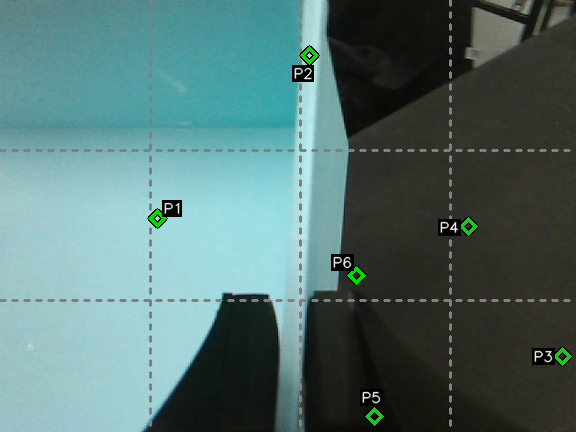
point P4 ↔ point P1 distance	44 centimetres
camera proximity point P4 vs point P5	point P5
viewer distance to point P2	12 centimetres
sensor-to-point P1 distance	23 centimetres
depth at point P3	43 centimetres
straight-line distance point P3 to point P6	22 centimetres
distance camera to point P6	53 centimetres
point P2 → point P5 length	9 centimetres
